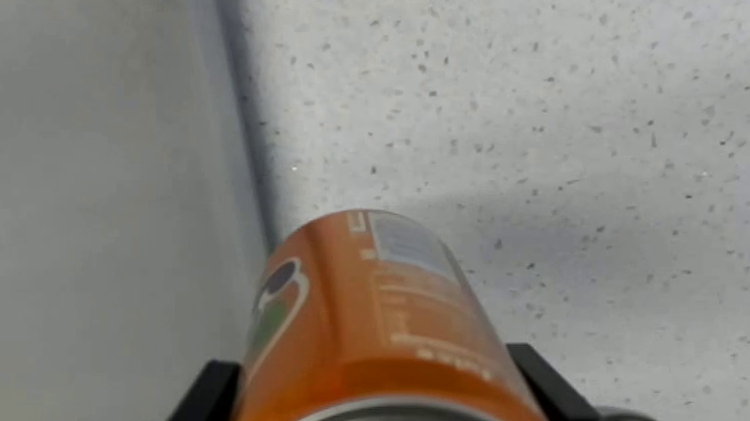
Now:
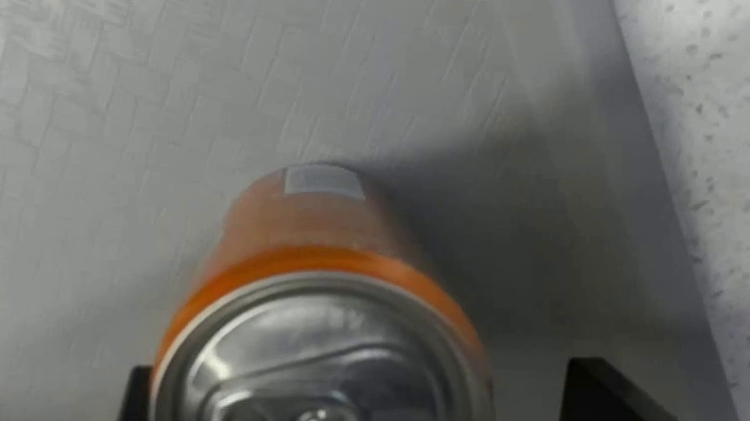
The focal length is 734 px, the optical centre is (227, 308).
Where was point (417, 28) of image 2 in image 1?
[151, 151]
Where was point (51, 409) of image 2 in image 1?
out of view
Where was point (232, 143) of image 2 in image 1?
[21, 190]
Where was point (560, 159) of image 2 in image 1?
[229, 253]
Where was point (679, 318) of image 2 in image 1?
hidden
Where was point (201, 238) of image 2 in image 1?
out of view
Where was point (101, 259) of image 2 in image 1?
out of view
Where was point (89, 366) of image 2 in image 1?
out of view
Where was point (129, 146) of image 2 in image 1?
out of view
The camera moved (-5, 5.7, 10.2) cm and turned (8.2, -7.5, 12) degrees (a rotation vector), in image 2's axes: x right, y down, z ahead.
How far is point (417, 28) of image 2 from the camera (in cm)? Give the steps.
Match in image 1: (151, 151)
Lens distortion: small
Without the rotation = (151, 151) rotated by (-8.2, 7.5, -12) degrees = (228, 267)
Parallax in y = 267 - 28 = 239 px
Pixels from centre = 267 - 308 = -41 px
Depth = (focal length * move down - pixels from centre * move ahead) / parallax = (734 * 5.7 - (-41) * 10.2) / 239 = (4183.8 - (-418.2)) / 239 = 4602 / 239 = 19.3 cm
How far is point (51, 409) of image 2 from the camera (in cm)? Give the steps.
Match in image 1: out of view, so can't triangulate
Estimated depth ~ 24.6 cm
